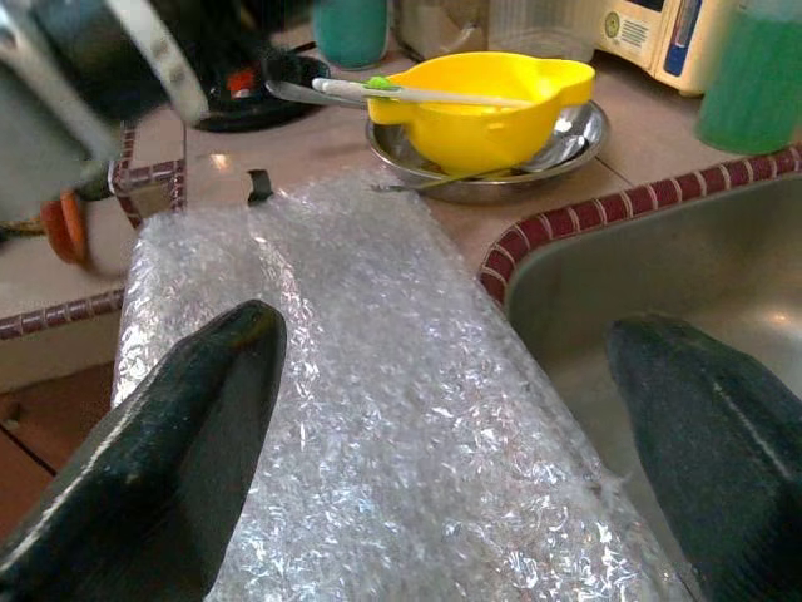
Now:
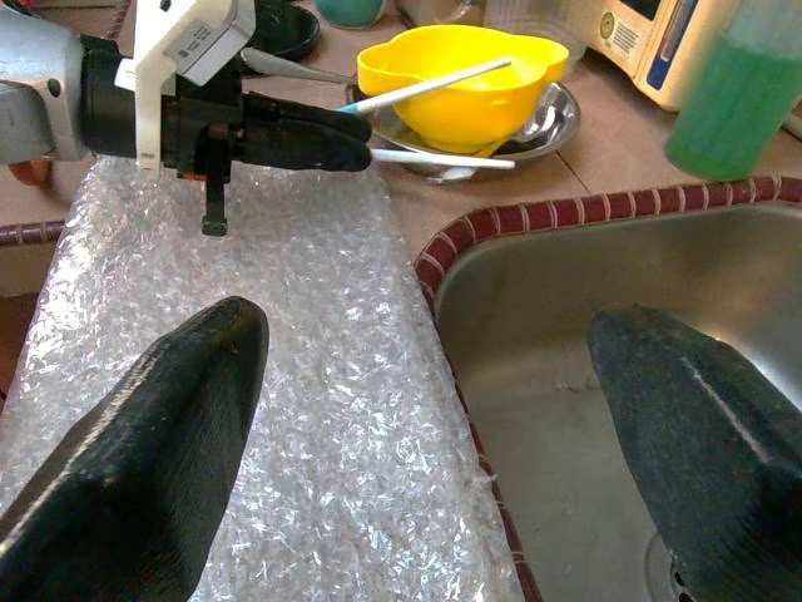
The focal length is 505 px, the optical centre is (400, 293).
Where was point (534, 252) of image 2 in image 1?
[587, 252]
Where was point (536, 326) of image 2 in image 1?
[596, 328]
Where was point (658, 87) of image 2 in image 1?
[678, 73]
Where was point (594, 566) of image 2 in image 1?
hidden
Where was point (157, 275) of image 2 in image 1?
hidden
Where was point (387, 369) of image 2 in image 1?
[481, 385]
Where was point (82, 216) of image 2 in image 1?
[141, 281]
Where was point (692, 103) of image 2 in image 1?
[718, 82]
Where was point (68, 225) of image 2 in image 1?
[129, 292]
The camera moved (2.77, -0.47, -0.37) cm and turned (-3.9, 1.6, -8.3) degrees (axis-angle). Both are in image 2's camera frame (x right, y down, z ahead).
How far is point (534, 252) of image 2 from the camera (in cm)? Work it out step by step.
Same point in image 1: (587, 252)
Lens distortion: small
With the camera's turn undone = (587, 252) rotated by (3.9, -1.6, 8.3) degrees = (579, 244)
Parallax in x = 579 − 534 = 45 px
Pixels from centre = 579 − 400 = 179 px
Depth = (focal length × move right − pixels from centre × move ahead) ÷ parallax = (505 × 2.77 − 179 × (-0.37)) ÷ 45 = (1398.85 − (-66.23)) ÷ 45 = 1465.08 ÷ 45 = 32.6 cm
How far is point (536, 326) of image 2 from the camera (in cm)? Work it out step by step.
Same point in image 1: (596, 328)
Lens distortion: small
With the camera's turn undone = (596, 328) rotated by (3.9, -1.6, 8.3) degrees = (575, 320)
Parallax in x = 575 − 536 = 39 px
Pixels from centre = 575 − 400 = 175 px
Depth = (focal length × move right − pixels from centre × move ahead) ÷ parallax = (505 × 2.77 − 175 × (-0.37)) ÷ 39 = (1398.85 − (-64.75)) ÷ 39 = 1463.6 ÷ 39 = 37.5 cm
